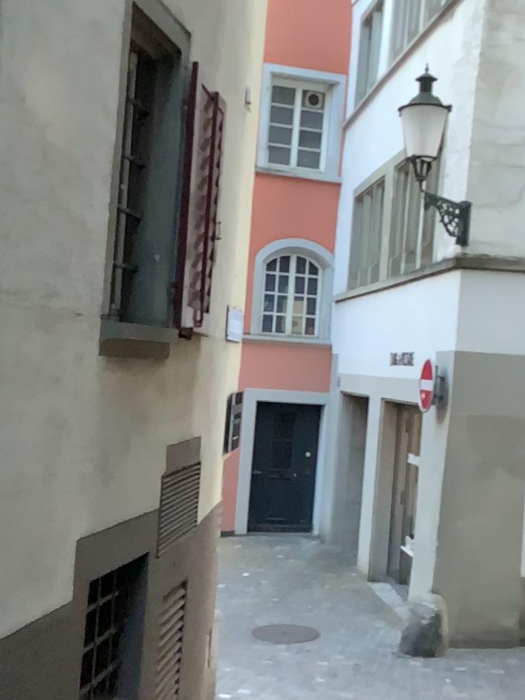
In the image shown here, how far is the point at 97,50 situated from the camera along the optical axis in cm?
387

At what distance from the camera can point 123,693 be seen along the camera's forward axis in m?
4.75

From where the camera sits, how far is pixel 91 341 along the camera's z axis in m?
4.01

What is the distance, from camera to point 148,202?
15.7ft

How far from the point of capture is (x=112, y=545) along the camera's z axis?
4.51m

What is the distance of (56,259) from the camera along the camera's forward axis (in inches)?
141
